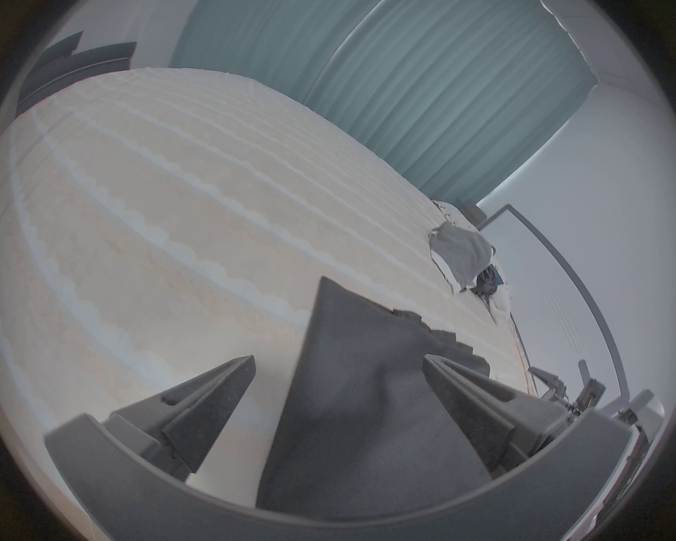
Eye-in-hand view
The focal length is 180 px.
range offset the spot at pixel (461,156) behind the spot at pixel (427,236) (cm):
64.9
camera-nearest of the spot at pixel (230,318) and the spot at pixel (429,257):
spot at pixel (230,318)
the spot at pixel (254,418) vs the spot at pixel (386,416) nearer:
spot at pixel (254,418)
